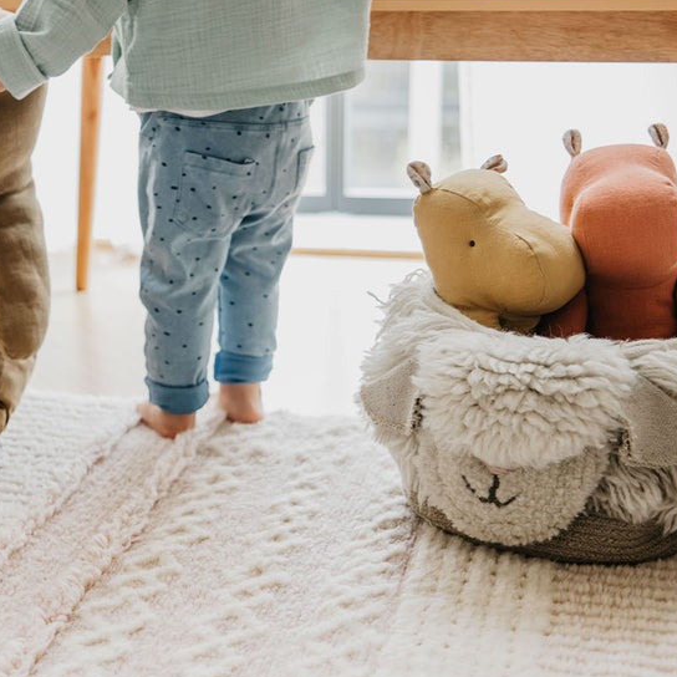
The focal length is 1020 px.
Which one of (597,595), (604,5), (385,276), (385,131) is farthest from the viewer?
(385,131)

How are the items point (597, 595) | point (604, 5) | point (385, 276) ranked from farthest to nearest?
1. point (385, 276)
2. point (604, 5)
3. point (597, 595)

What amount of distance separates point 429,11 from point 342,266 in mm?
775

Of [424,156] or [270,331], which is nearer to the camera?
[270,331]

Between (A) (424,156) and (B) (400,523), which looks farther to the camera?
(A) (424,156)

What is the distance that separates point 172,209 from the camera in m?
1.05

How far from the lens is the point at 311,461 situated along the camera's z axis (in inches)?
43.4

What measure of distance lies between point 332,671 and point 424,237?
0.40m

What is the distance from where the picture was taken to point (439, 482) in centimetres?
91

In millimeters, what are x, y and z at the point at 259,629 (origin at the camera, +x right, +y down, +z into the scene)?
(-63, 230, 813)

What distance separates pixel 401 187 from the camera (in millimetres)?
2244

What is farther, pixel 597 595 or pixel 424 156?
pixel 424 156

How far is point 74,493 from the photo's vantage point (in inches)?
40.0

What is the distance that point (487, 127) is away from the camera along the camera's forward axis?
68.9 inches

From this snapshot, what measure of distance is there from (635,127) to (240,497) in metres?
1.04

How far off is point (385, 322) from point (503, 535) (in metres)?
0.23

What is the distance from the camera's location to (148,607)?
33.0 inches

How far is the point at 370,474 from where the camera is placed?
3.52 feet

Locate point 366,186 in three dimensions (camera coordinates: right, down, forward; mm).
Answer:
(62, -338, 2259)

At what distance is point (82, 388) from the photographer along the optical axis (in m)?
1.31

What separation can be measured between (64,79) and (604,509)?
4.48ft

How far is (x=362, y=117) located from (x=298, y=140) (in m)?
1.24

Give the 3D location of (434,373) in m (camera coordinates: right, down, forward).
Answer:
(0.08, 0.03, 0.87)
